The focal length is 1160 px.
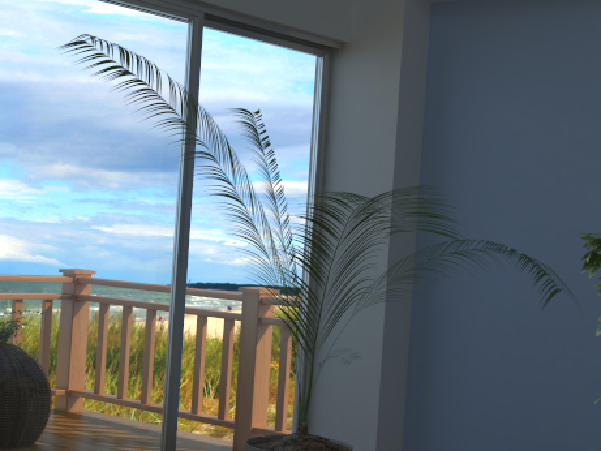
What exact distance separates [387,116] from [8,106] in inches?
69.8

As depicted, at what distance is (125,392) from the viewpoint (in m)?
4.49

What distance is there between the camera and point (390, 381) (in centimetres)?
516

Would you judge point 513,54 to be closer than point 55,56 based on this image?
No

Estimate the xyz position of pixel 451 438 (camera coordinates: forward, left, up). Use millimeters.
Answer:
(5069, -669, -942)

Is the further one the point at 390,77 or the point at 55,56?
the point at 390,77

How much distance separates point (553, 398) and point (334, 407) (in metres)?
1.04

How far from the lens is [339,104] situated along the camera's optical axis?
534cm

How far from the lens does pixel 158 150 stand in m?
4.57

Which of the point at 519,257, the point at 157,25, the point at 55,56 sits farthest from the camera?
the point at 519,257

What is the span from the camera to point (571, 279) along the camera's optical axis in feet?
15.5

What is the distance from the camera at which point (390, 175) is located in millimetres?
5121

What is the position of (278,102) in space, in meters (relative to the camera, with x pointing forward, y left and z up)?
(5.15, 0.10, 0.55)

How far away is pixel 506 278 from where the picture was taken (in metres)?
4.93

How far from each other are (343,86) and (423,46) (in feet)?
1.34

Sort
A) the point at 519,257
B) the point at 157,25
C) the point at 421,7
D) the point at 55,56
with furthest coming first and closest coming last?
the point at 421,7 > the point at 519,257 > the point at 157,25 > the point at 55,56

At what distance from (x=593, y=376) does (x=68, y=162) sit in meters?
2.23

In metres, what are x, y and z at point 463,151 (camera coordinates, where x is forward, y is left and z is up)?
(5.11, -0.73, 0.33)

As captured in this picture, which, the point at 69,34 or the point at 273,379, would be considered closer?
the point at 69,34

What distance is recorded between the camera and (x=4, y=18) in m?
4.03

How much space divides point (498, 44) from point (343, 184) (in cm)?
94

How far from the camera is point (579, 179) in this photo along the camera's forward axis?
15.5 ft

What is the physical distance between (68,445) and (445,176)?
79.3 inches
